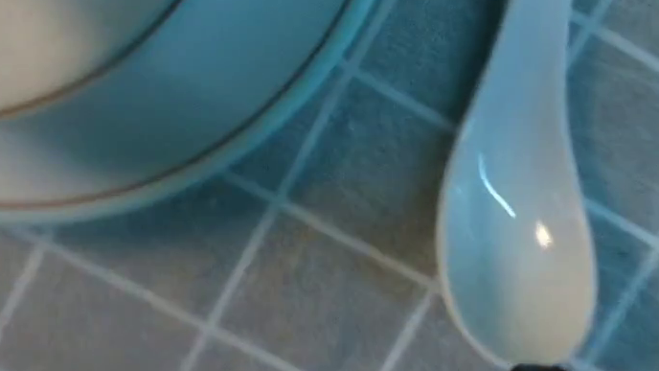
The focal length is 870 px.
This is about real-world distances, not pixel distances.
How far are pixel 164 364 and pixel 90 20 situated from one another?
9.4 centimetres

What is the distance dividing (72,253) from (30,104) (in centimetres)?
4.2

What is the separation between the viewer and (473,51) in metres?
0.224

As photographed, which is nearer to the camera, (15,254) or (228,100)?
(228,100)

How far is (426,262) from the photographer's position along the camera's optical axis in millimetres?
235

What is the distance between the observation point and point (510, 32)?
0.701ft

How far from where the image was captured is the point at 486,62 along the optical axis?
22.4 centimetres

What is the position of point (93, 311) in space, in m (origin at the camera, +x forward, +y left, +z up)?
(0.234, 0.063, -0.034)

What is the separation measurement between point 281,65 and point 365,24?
2.8 cm

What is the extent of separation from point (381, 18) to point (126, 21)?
0.206ft

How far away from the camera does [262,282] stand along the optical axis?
234 mm

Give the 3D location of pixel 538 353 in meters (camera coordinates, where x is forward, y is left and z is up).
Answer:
(0.219, -0.053, -0.042)

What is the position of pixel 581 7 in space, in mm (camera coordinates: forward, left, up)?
(224, -65, 46)

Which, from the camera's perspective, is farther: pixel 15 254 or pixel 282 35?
pixel 15 254

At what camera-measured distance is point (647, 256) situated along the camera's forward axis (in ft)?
0.780

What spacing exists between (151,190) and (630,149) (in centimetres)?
12.6

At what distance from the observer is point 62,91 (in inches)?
8.36

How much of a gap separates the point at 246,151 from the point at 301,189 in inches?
0.69

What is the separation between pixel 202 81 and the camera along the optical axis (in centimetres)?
21.0

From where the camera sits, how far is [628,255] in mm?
238
